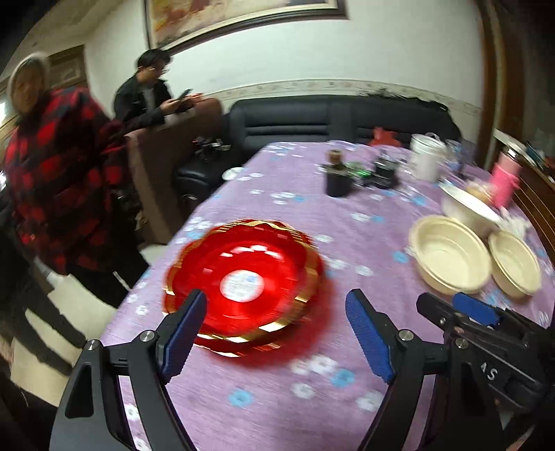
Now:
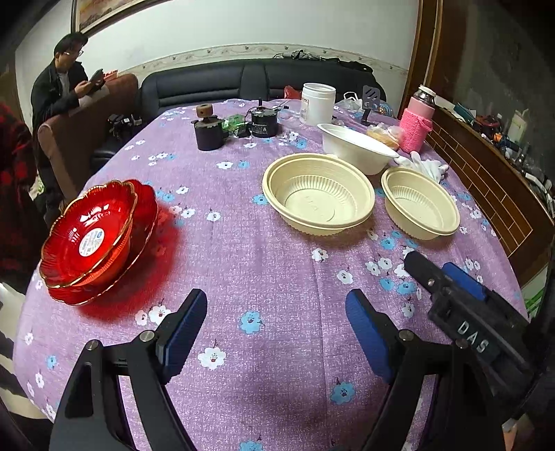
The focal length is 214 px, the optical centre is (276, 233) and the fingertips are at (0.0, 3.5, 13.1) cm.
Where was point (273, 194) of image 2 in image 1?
[418, 256]
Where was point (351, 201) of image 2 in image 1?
[469, 264]
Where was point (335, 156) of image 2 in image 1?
[458, 222]
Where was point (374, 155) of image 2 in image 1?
[487, 222]
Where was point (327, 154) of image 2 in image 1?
[450, 217]
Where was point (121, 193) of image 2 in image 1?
[278, 239]
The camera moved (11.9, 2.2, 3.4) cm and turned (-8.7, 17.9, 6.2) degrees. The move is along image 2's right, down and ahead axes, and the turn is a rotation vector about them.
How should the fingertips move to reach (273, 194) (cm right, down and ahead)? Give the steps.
Same point in image 1: (418, 256)
Lens distortion: too large to triangulate
Depth: about 27.8 cm
Right of the camera: about -0.5 cm
Down from the camera: about -5.2 cm
From the fingertips = (right, down, depth) - fingertips = (-0.5, -5.2, 27.8) - (0.0, 3.5, 13.1) = (-0.5, -8.7, 14.7) cm
Between the fingers? no
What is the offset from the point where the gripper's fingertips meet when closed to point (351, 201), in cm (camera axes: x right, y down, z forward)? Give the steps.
Same point in image 1: (469, 264)
Lens distortion: too large to triangulate
Depth: about 29.7 cm
Right of the camera: about 11.0 cm
Down from the camera: about -4.7 cm
From the fingertips = (right, down, depth) - fingertips = (11.0, -4.7, 29.7) - (0.0, 3.5, 13.1) = (11.0, -8.2, 16.6) cm
Between the fingers? no
